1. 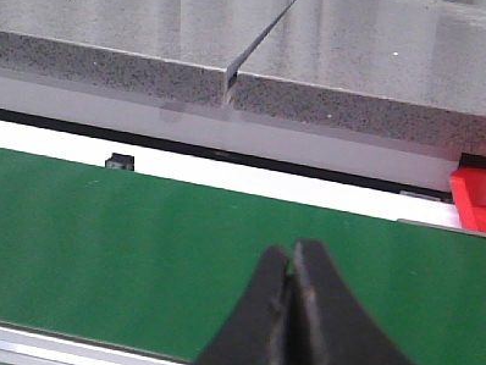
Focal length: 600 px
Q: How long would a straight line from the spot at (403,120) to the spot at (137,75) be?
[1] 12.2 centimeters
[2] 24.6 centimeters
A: [2] 24.6 centimeters
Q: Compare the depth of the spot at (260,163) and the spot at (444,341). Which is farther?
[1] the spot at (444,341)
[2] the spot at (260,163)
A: [2] the spot at (260,163)
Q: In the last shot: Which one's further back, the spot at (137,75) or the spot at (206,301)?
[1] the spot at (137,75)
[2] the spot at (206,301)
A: [1] the spot at (137,75)
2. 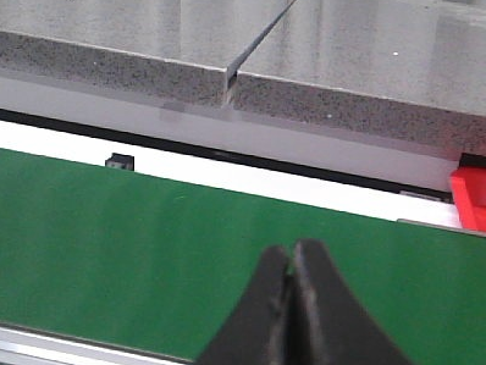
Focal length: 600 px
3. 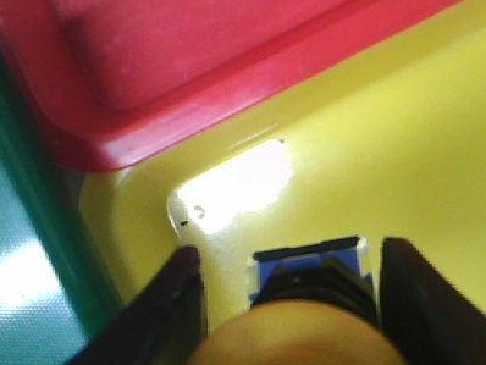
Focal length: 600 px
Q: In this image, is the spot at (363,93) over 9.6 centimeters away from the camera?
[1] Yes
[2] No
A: [1] Yes
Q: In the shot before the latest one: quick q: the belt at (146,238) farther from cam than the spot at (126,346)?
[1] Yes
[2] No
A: [1] Yes
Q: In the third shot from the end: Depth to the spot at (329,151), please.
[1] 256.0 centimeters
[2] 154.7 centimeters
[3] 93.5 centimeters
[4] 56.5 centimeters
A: [4] 56.5 centimeters
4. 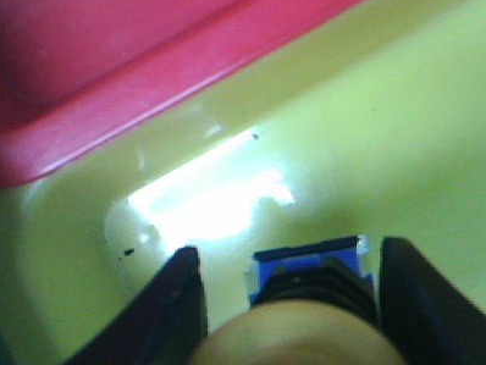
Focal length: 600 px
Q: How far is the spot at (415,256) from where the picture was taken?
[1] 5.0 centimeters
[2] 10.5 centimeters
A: [2] 10.5 centimeters
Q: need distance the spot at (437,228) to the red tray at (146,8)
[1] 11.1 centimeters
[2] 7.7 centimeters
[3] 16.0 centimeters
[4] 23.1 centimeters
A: [1] 11.1 centimeters
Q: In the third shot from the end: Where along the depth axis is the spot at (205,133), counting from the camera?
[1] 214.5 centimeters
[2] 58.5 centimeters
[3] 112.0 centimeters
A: [2] 58.5 centimeters
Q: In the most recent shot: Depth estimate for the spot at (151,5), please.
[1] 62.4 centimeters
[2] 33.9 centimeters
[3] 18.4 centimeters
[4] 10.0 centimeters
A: [3] 18.4 centimeters
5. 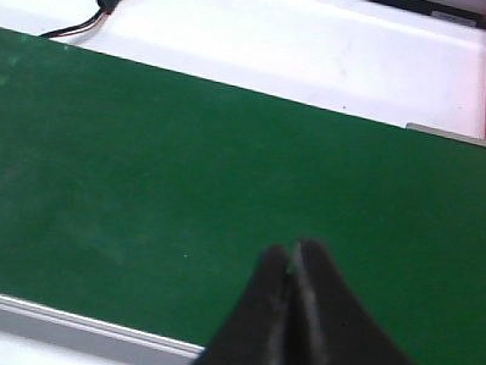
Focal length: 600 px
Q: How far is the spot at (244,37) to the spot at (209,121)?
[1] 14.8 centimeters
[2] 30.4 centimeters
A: [1] 14.8 centimeters
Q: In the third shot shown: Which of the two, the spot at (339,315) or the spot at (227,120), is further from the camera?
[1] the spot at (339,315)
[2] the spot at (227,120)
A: [2] the spot at (227,120)
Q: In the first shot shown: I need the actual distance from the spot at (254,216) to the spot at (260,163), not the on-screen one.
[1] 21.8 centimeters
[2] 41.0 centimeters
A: [1] 21.8 centimeters
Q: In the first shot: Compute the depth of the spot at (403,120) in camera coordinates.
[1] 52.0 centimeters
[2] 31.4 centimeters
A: [1] 52.0 centimeters
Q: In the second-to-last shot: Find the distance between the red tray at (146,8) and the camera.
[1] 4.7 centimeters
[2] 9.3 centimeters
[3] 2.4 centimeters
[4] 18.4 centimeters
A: [4] 18.4 centimeters
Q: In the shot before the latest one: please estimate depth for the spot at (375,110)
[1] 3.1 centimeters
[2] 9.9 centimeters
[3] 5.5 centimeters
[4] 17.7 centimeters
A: [4] 17.7 centimeters
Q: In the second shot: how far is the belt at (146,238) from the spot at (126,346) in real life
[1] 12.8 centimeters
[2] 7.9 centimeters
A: [2] 7.9 centimeters
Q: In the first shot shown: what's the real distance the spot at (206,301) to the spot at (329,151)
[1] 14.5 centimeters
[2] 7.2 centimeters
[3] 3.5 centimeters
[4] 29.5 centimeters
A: [4] 29.5 centimeters
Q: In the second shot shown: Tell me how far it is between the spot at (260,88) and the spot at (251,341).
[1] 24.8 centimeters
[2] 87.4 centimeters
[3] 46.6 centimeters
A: [3] 46.6 centimeters
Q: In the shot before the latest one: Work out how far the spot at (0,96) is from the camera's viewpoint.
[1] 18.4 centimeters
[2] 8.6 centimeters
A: [1] 18.4 centimeters
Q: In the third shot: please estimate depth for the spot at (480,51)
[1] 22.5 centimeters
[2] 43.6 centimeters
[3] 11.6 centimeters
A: [1] 22.5 centimeters
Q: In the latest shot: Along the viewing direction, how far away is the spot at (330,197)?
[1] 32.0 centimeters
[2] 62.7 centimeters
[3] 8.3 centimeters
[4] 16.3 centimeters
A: [1] 32.0 centimeters
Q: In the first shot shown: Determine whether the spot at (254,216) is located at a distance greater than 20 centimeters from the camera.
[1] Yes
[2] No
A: [1] Yes
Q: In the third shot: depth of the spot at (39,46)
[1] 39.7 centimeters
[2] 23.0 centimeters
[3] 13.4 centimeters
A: [2] 23.0 centimeters
